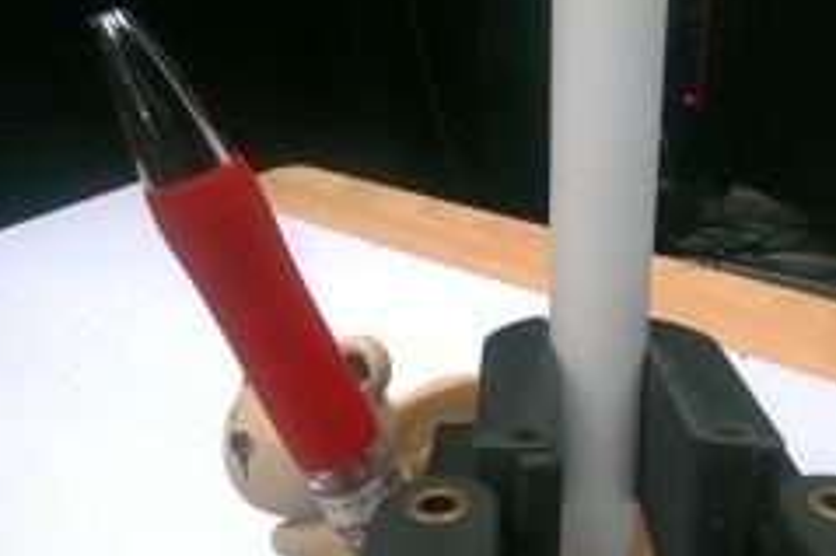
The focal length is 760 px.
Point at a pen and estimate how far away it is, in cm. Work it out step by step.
Location: (201, 190)
Opposite edges: (200, 295), (285, 253)
Size in the image = √((285 - 200)² + (295 - 253)²) = 95 px
Physical size ≈ 1.0 cm
Distance = focal length · physical size / size in the image = 760 · 1.0 / 95 = 8.0 cm
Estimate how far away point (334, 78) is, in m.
1.329
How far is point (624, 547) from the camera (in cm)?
9.5
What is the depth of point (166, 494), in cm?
24.4
